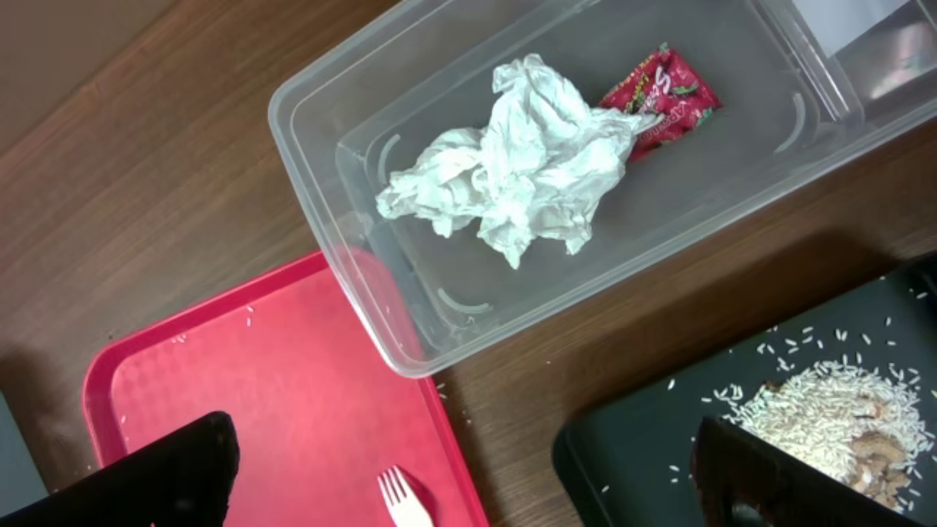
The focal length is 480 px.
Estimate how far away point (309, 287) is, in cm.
37.2
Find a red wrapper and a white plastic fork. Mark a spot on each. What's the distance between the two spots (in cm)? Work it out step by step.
Red wrapper: pixel (665, 90), depth ≈ 30.7 cm
White plastic fork: pixel (391, 483), depth ≈ 35.6 cm
Difference in the image plane ≈ 33.4 cm
Depth difference = 35.6 − 30.7 = 4.9 cm
Straight-line distance = √(difference in the image plane² + depth difference²) = √(33.4² + 4.9²) = 33.8 cm
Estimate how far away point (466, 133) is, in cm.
31.9
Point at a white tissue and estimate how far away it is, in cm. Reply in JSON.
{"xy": [521, 173], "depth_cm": 30.5}
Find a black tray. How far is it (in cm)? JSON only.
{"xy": [620, 447], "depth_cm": 32.5}
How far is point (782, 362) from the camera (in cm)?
30.6
